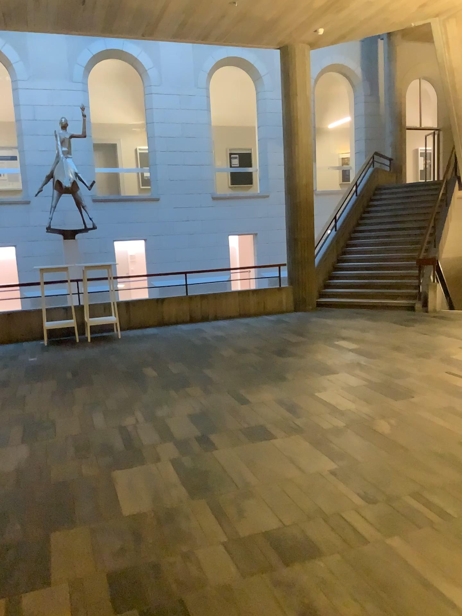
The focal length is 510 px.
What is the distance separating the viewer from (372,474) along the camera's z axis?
3.22 meters

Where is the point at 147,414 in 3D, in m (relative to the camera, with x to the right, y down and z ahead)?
(-0.72, 0.98, 4.46)

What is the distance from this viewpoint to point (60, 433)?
162 inches

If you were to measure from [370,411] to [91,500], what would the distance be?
92.6 inches

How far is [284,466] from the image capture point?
337 centimetres

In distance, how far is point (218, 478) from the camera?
3.24 m

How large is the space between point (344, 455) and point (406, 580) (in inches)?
49.8

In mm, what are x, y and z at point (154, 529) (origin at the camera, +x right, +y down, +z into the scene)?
(-405, 1217, 2729)

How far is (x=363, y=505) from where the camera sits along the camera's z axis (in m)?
2.86

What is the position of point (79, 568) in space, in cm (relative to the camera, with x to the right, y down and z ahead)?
(-72, 127, 244)

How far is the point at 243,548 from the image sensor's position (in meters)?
2.53

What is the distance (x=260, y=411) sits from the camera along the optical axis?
4.39m

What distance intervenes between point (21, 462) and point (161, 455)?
0.99 meters

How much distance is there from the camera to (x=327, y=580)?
2.27 meters

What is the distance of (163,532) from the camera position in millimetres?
2703
